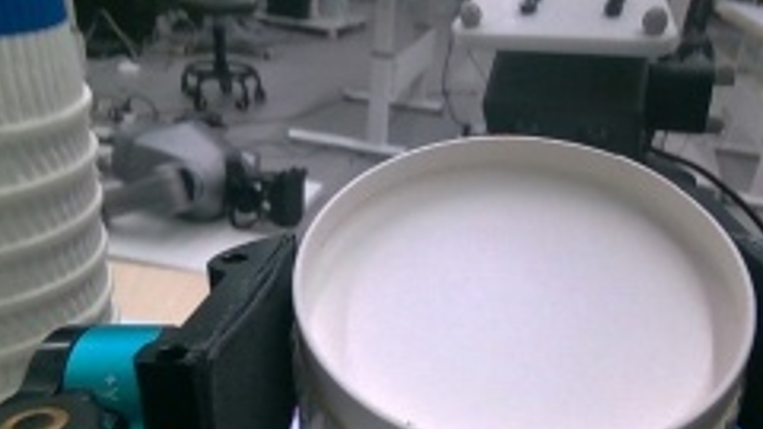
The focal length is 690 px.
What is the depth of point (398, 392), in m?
0.080
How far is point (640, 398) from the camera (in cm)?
8.0
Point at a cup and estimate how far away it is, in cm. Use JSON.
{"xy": [526, 287], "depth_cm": 9.2}
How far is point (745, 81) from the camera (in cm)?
310.1
